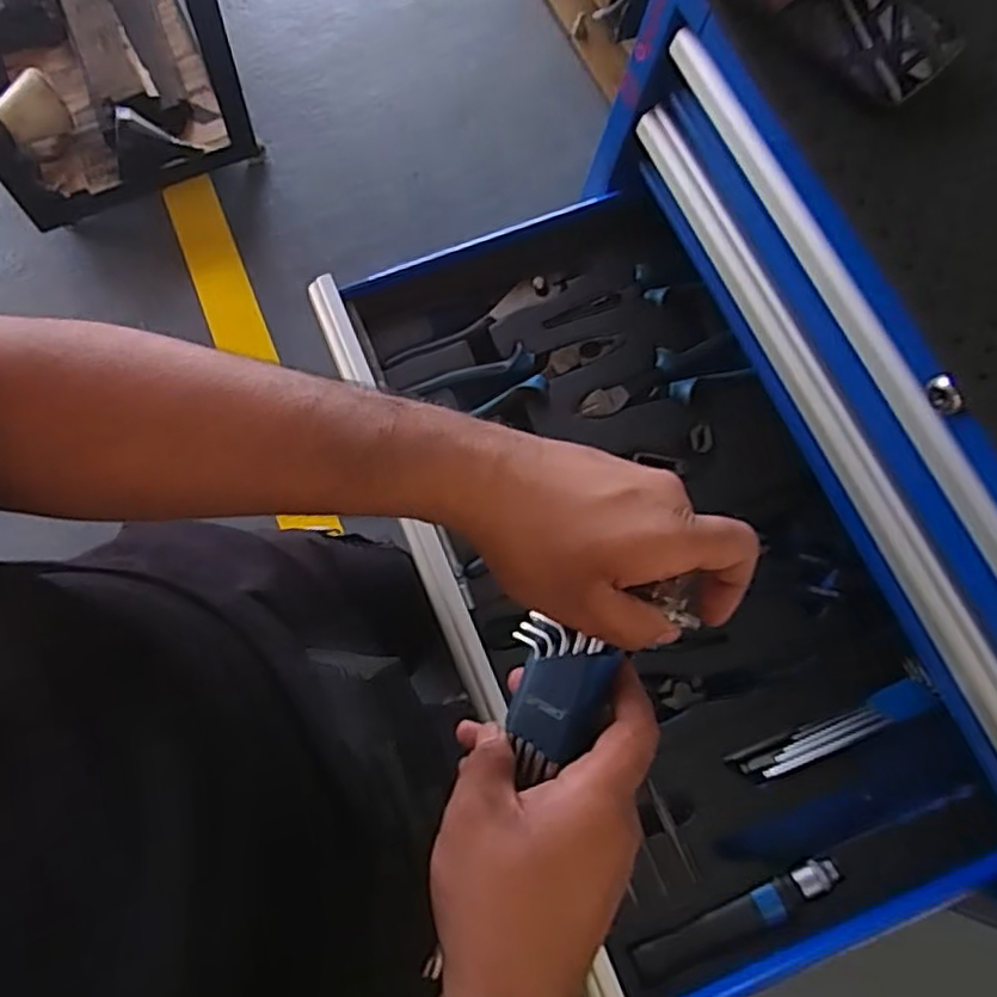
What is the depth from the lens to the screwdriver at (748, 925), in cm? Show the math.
Edge pixels: (635, 970), (839, 869)
Real size parallel to the image plane ≈ 15.8 cm
Size in pixels = √((839 − 635)² + (970 − 869)²) = 228 px
Focal length ≈ 750 px
Distance from the camera = focal length × real size / size in pixels = 750 × 15.8 / 228 = 52.0 cm
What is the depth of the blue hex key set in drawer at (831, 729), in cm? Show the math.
Edge pixels: (742, 776), (928, 685)
Real size parallel to the image plane ≈ 15.3 cm
Size in pixels = √((928 − 742)² + (776 − 685)²) = 207 px
Distance from the camera = focal length × real size / size in pixels = 750 × 15.3 / 207 = 55.4 cm
